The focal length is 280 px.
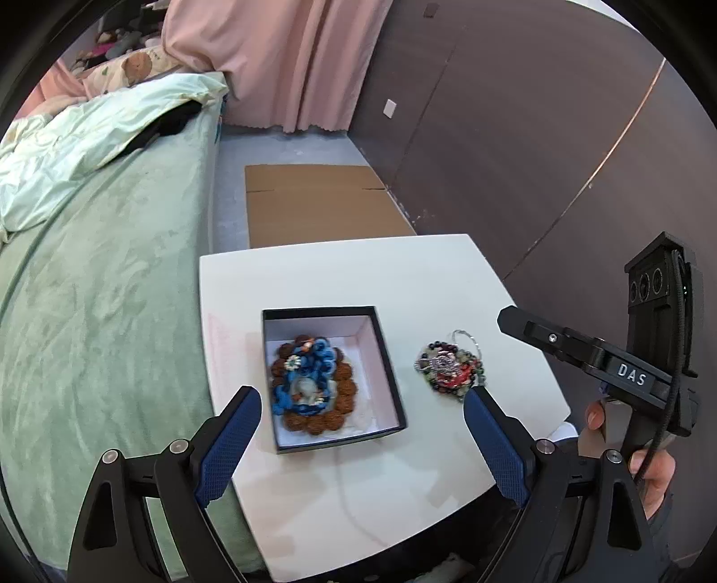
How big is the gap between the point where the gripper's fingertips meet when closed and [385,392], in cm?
11.6

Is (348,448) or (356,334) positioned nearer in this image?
(348,448)

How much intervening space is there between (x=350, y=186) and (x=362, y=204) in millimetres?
148

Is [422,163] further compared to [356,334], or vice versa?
[422,163]

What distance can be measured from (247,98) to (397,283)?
4.902 ft

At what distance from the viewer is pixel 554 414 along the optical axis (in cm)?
31.1

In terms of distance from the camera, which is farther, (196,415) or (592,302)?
(592,302)

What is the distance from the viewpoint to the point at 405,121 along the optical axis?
105.8cm

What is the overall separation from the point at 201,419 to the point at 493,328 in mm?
384

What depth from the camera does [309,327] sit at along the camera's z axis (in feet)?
0.86

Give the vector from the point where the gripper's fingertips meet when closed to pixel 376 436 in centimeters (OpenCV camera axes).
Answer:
(1.4, 7.6, 9.7)

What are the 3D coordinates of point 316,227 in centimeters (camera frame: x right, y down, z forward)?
(-17.4, -32.8, 103.2)

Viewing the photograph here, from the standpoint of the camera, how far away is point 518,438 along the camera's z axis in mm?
73

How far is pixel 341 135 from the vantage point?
5.189ft

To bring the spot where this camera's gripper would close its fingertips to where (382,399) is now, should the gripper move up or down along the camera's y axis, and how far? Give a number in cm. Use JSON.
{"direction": "down", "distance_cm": 4.5}

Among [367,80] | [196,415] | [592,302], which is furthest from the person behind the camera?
[367,80]

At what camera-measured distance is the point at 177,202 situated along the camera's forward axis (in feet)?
1.14

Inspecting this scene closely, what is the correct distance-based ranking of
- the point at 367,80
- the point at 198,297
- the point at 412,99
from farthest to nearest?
the point at 367,80 > the point at 412,99 > the point at 198,297

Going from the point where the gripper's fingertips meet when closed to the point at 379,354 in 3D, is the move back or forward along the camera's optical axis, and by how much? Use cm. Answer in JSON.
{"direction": "forward", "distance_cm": 11.6}

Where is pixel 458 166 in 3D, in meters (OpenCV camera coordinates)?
(0.358, -0.533, 0.869)

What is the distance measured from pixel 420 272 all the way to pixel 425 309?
63 millimetres

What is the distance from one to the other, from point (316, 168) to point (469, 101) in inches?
32.75

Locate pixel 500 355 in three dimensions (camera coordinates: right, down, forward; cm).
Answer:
(19.4, 6.1, 34.7)

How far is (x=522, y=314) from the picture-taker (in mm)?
152

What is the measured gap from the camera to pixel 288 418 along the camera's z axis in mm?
221

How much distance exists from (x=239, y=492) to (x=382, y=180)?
1.44 metres

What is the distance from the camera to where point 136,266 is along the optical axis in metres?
0.27
